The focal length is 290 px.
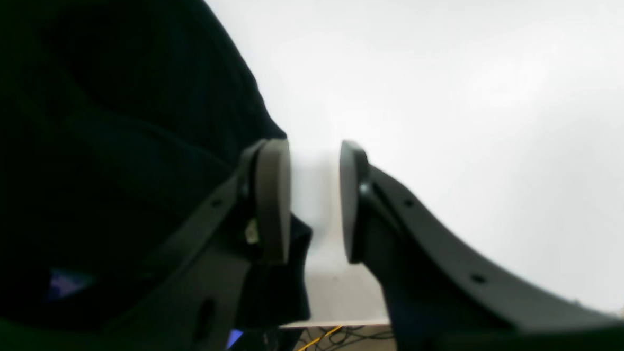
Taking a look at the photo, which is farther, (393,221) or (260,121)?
(260,121)

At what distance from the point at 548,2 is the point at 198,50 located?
16.3 centimetres

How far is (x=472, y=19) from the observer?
0.13 metres

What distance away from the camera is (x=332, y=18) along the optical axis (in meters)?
0.14

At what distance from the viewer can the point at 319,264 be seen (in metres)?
0.17

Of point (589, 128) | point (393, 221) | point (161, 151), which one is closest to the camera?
point (393, 221)

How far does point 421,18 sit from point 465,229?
102 mm

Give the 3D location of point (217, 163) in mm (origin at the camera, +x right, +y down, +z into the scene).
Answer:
(-51, -7, 158)

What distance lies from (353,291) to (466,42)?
0.457 ft

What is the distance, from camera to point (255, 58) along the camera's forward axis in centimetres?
16.0

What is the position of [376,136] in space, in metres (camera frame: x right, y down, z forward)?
(0.033, -0.020, 0.147)

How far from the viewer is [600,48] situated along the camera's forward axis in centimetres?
11.5

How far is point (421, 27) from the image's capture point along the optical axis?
0.13 m

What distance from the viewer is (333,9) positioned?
144 mm

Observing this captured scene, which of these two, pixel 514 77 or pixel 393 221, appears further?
pixel 514 77

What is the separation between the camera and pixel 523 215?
132 mm

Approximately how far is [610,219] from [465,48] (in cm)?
9.7

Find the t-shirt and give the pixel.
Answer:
[106, 144]
